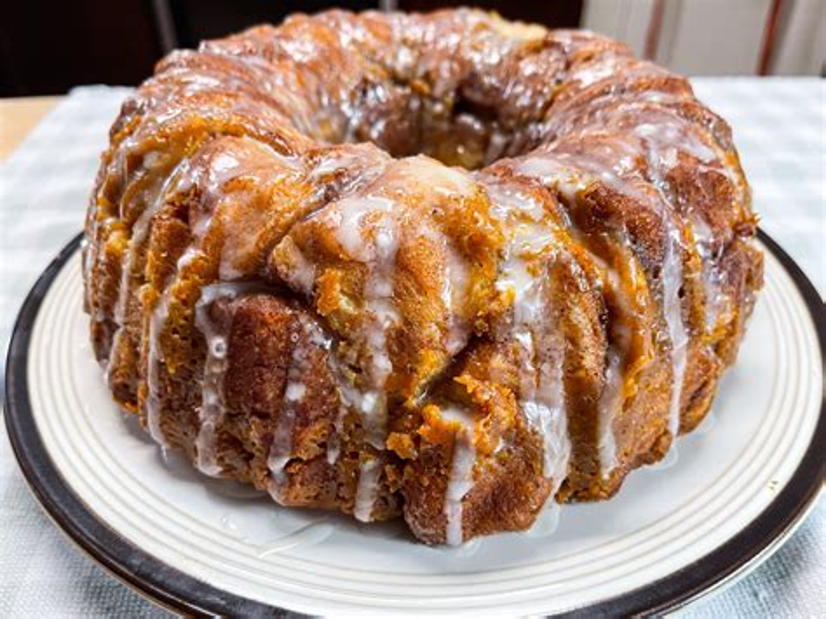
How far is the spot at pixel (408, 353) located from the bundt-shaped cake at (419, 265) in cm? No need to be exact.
Approximately 3 centimetres
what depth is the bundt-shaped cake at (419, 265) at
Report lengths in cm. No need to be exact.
Approximately 44 centimetres
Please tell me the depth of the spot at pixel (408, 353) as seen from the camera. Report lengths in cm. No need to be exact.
Approximately 44 centimetres
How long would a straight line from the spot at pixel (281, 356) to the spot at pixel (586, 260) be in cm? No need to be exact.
Approximately 11 centimetres
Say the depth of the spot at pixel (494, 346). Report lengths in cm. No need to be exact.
Approximately 45 centimetres
